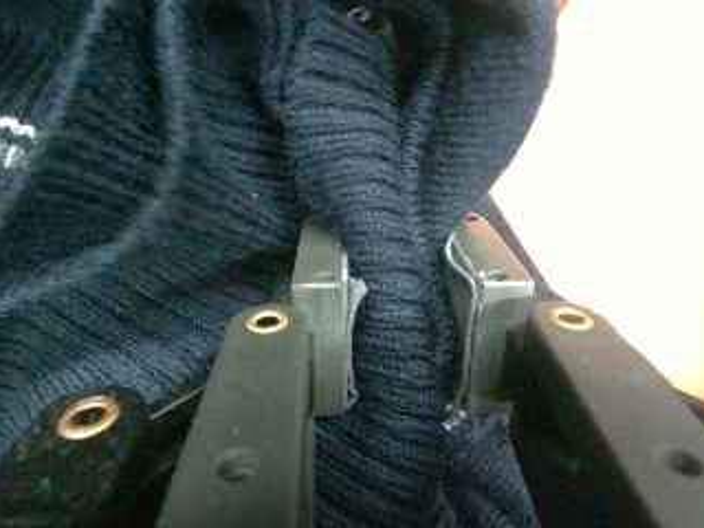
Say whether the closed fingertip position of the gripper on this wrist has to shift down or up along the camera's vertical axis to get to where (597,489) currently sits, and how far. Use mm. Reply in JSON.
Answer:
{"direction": "down", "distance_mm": 24}

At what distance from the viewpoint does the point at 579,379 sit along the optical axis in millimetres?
61

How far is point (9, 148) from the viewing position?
119 millimetres

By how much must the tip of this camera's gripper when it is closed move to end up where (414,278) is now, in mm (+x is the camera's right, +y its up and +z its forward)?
(1, -1, -23)

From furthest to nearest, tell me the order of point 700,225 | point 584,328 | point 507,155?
point 700,225 > point 507,155 > point 584,328

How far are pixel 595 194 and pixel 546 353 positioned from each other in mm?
105

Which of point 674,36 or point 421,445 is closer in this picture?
point 421,445

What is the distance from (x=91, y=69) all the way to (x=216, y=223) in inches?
1.68

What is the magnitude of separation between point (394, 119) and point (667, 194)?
0.112 meters

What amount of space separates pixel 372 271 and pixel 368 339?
0.013m

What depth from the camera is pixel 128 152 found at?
0.110 m

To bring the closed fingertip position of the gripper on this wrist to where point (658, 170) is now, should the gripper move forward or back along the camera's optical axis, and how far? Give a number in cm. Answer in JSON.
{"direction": "forward", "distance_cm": 4.4}

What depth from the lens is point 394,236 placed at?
9.0 cm

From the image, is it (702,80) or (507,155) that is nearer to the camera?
(507,155)

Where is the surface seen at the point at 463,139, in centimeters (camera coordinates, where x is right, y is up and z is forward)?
(2.2, 2.5, 9.5)

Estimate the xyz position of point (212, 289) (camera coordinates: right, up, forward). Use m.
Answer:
(-0.033, -0.006, 0.113)

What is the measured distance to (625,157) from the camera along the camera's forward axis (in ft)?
0.511

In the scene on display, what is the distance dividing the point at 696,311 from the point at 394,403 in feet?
0.393

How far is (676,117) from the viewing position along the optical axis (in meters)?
0.160

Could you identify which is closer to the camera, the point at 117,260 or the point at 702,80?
the point at 117,260

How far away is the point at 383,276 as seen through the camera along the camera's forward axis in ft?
0.289

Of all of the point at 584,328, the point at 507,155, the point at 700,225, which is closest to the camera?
the point at 584,328

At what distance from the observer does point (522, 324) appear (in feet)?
0.263

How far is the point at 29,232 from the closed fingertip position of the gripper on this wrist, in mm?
87

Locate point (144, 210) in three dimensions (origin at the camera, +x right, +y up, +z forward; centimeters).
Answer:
(-4.8, 1.2, 11.1)

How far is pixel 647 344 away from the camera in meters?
0.147
